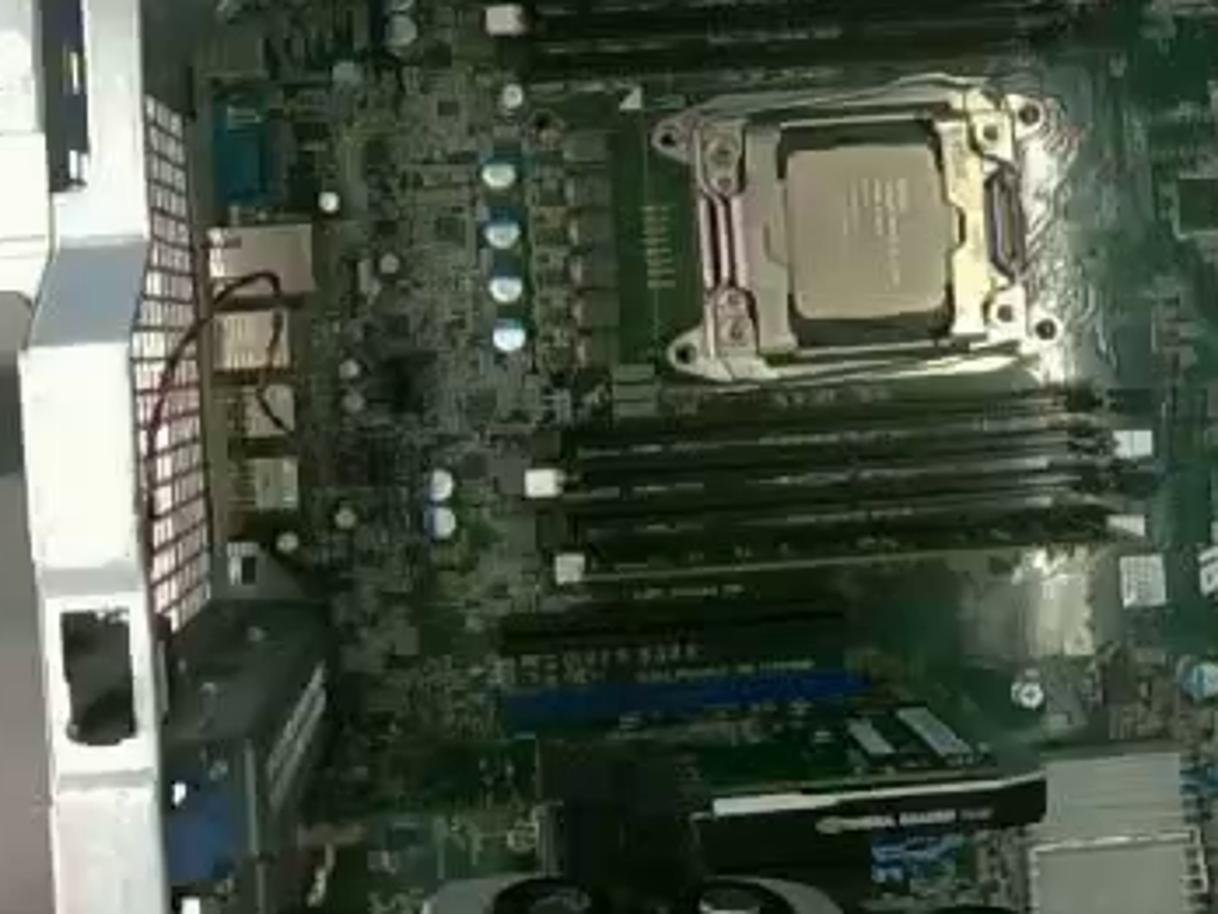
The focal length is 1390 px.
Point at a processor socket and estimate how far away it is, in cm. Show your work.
Location: (859, 211)
Edge pixels: (702, 242), (1019, 213)
Span in pixels = sqrt((1019 - 702)^2 + (242 - 213)^2) = 318 px
Actual span ≈ 8.2 cm
Distance from the camera = focal length * actual span / span in pixels = 1390 * 8.2 / 318 = 35.8 cm
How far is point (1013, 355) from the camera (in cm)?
35.8
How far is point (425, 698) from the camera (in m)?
0.354
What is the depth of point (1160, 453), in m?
0.360
